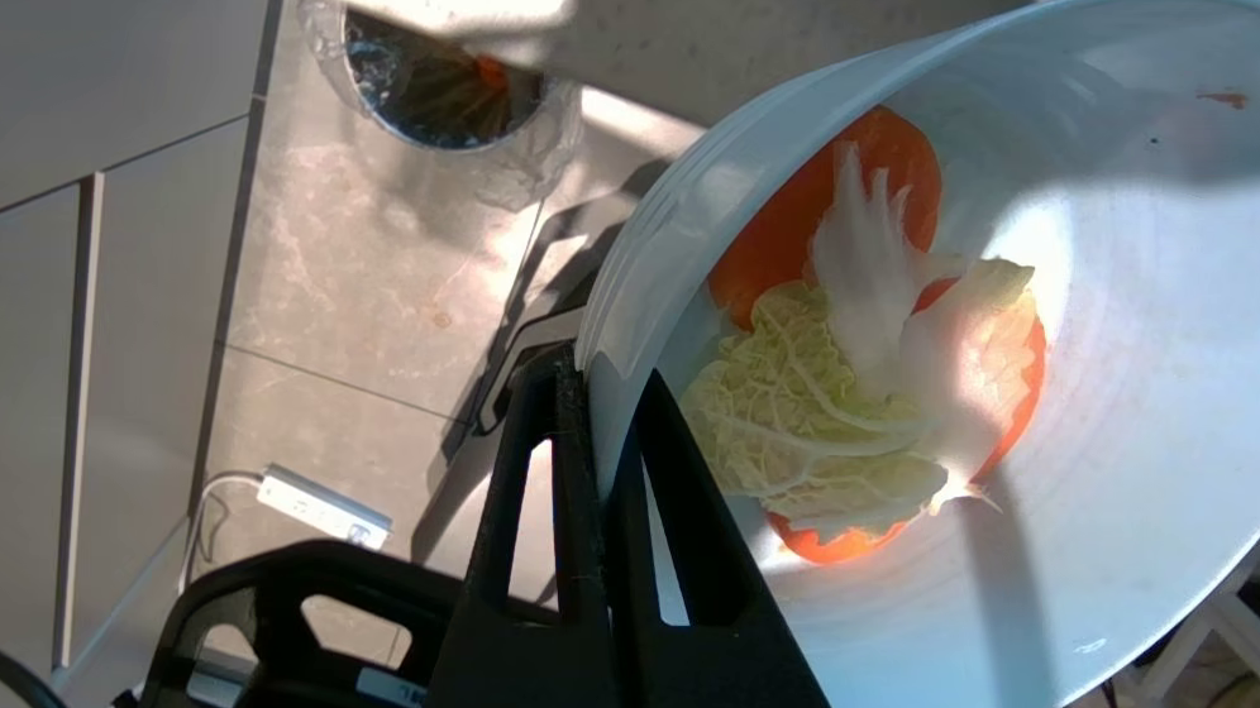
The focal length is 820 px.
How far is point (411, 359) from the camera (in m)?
1.159
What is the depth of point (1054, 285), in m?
0.201
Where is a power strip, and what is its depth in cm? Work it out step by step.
Position in the image: (289, 491)
Endpoints: (263, 480), (385, 538)
Apparent size = √((385 - 263)² + (538 - 480)²) = 135 px
Physical size ≈ 20.9 cm
Distance = focal length · physical size / apparent size = 820 · 20.9 / 135 = 126.9 cm
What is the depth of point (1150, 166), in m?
0.176
